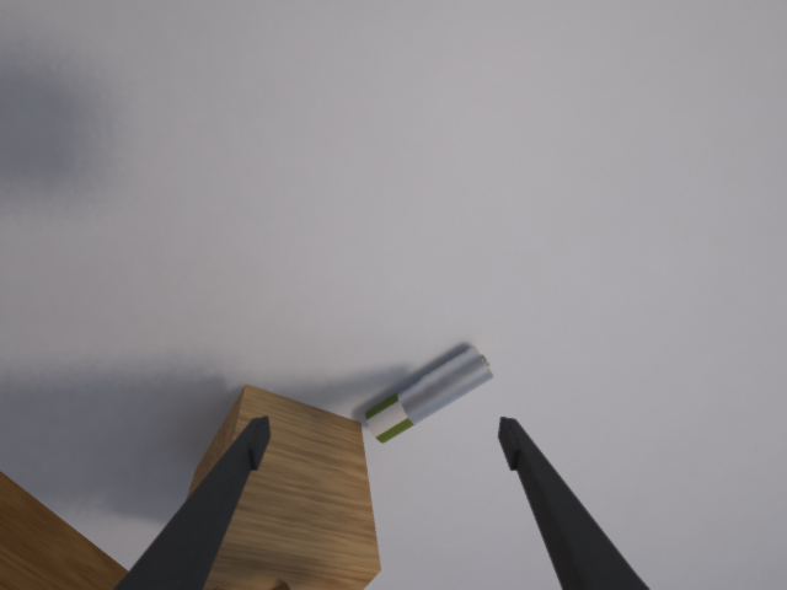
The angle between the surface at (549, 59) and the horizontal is 0°.
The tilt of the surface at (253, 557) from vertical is 90°.
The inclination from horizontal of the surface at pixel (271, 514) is 90°.
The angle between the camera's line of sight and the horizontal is 61°.
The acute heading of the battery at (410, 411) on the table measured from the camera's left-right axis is 32°.
